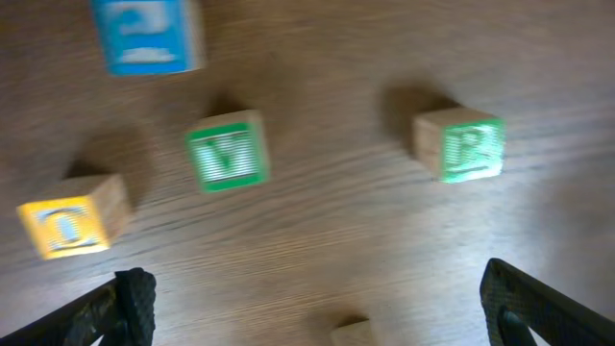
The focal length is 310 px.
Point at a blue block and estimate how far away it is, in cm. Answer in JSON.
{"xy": [150, 29], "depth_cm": 12.2}
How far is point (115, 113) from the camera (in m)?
0.162
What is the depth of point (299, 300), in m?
0.216
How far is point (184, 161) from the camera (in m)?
0.174
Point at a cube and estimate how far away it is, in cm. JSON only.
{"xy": [75, 217], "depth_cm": 14.7}
